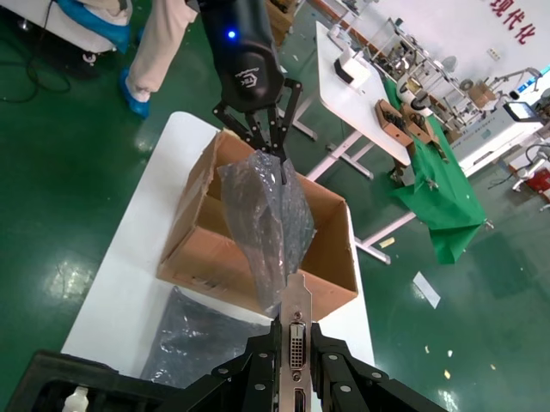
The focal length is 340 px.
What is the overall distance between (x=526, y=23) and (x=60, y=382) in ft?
23.821

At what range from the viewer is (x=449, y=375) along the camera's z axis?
2081 millimetres

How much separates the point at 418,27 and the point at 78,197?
598.3 cm

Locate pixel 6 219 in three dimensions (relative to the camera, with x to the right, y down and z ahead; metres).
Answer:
(-0.907, 0.037, 1.116)

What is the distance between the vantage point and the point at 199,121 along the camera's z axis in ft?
2.884

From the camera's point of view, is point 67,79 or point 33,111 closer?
point 33,111

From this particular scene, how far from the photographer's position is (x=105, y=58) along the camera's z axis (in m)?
1.874

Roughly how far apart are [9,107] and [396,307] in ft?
7.474

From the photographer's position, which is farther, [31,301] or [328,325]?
[31,301]

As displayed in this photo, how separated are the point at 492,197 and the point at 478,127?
2985 millimetres

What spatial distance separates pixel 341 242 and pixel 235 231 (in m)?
0.390

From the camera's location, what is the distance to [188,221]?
1.657 feet

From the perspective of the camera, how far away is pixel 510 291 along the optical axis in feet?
11.455

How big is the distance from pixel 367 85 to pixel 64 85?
5.318 feet

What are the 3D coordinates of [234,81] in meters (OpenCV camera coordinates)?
(-0.049, -0.146, 0.385)

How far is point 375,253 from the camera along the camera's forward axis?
2.298 meters

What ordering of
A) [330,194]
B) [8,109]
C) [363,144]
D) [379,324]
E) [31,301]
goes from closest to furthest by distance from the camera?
1. [330,194]
2. [31,301]
3. [8,109]
4. [379,324]
5. [363,144]

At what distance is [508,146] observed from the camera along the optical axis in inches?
110.68

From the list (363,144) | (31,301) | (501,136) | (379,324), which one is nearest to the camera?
(31,301)

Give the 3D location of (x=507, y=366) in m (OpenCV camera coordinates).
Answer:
(1.781, 1.221, 2.571)

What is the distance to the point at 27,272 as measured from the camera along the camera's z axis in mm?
1064

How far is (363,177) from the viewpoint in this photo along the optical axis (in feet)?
9.897
